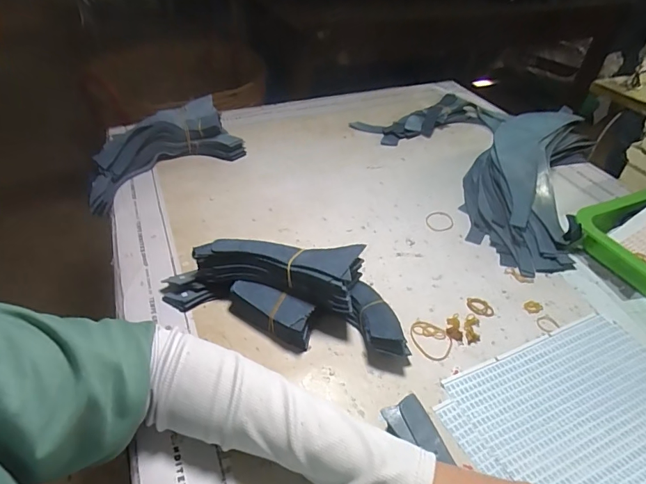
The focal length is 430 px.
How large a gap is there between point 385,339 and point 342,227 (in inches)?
8.16

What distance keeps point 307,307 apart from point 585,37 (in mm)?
2639

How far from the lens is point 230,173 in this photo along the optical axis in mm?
657

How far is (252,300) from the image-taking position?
1.402 feet

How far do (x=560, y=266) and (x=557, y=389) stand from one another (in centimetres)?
17.1

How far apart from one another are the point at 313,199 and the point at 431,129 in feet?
0.96

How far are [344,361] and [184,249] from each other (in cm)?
23.7

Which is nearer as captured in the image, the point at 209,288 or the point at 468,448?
the point at 468,448

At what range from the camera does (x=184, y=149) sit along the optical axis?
65.8 cm

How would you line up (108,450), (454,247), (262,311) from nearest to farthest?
(108,450)
(262,311)
(454,247)

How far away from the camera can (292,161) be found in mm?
699

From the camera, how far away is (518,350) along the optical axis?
43.3cm

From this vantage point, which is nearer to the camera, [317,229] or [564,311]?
[564,311]

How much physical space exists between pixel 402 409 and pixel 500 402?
108 millimetres

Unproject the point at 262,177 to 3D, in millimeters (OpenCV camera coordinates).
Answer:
(-95, -100, 657)

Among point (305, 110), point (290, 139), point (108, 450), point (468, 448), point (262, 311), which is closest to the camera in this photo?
point (108, 450)

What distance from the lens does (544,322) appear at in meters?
0.46

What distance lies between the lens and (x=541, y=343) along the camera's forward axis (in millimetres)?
439

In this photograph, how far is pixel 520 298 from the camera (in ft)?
1.59

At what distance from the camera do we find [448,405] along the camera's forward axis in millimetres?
386

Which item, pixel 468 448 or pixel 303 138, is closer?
pixel 468 448

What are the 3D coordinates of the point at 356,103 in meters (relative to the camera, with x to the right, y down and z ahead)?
(0.066, -0.284, 0.877)

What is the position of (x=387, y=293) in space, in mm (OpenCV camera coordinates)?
(71, 57, 485)
